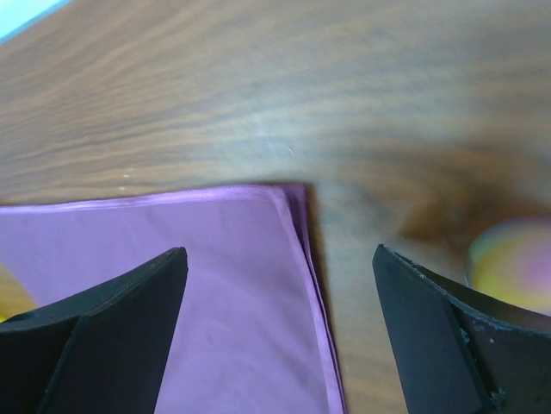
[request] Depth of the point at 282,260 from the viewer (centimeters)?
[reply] 20.0 cm.
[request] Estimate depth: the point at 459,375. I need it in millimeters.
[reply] 77 mm.
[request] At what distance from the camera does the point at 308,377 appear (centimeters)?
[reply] 21.8 cm.
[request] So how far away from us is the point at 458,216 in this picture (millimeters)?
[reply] 145 mm.
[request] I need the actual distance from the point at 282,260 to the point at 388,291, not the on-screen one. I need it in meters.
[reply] 0.082 m.
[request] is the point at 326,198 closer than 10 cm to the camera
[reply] Nope.
